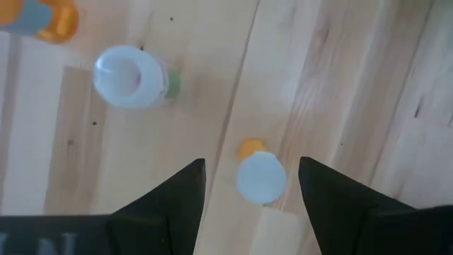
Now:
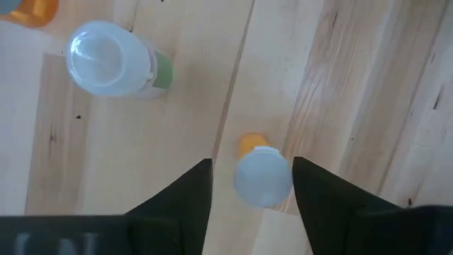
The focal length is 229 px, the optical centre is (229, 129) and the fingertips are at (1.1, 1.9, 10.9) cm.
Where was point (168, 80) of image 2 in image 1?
[177, 90]
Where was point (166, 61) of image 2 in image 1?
[175, 74]
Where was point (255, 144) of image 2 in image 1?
[254, 148]
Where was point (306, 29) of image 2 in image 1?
[301, 45]
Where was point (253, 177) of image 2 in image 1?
[252, 178]
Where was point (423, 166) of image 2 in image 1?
[404, 171]
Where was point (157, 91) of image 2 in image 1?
[167, 100]
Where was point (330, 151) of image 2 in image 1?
[321, 155]
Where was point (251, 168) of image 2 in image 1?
[251, 171]
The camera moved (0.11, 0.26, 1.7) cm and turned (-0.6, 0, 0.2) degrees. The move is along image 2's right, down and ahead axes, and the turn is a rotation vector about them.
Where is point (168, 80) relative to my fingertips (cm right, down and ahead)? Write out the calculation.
In image 1: (177, 90)
Lens distortion: small
With the camera's turn undone = (177, 90) rotated by (0.6, 0, -0.2) degrees = (177, 88)
Shift in x = 177 - 168 = 9 px, too small to triangulate
Depth ~ 14.5 cm
Right of the camera = (x - centre x) * depth / focal length = (168 - 229) * 14.5 / 229 = -3.9 cm
Down from the camera = (y - centre y) * depth / focal length = (80 - 129) * 14.5 / 229 = -3.1 cm
Offset = (right, down, depth) - fingertips = (-3.9, -3.1, 14.5) - (1.1, 1.9, 10.9) = (-5.0, -5.0, 3.6) cm
If I closed now, would that point be between the fingertips? no
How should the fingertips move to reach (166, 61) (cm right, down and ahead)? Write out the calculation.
In image 1: (175, 74)
Lens distortion: small
With the camera's turn undone = (175, 74) rotated by (0.6, 0, -0.2) degrees = (175, 72)
Shift in y = 72 - 61 = 11 px
Pixels from centre = 72 - 129 = -57 px
Depth = (focal length * move down - pixels from centre * move ahead) / shift = (229 * 0.26 - (-57) * 1.7) / 11 = (59.54 - (-96.9)) / 11 = 156.44 / 11 = 14.2 cm
Right of the camera = (x - centre x) * depth / focal length = (166 - 229) * 14.2 / 229 = -3.9 cm
Down from the camera = (y - centre y) * depth / focal length = (61 - 129) * 14.2 / 229 = -4.2 cm
Offset = (right, down, depth) - fingertips = (-3.9, -4.2, 14.2) - (1.1, 1.9, 10.9) = (-5.0, -6.1, 3.3) cm
If I closed now, would that point be between the fingertips? no
